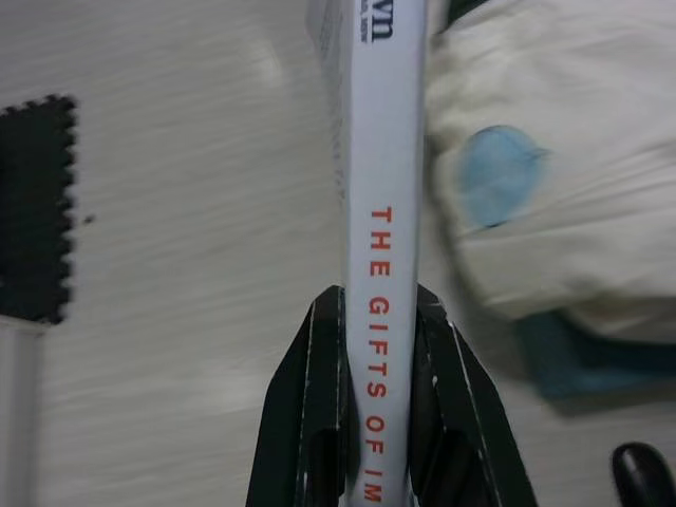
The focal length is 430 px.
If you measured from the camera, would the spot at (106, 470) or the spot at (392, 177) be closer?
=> spot at (392, 177)
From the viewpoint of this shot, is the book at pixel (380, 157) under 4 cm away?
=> No.
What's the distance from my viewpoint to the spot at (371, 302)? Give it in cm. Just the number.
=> 7.4
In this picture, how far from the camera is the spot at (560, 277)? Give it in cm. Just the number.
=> 32.8
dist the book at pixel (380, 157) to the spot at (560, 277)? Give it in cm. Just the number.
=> 30.3
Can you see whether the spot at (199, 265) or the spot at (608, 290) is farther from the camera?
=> spot at (199, 265)
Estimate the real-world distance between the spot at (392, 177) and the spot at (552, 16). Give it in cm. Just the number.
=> 38.2
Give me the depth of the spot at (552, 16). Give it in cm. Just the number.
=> 36.3
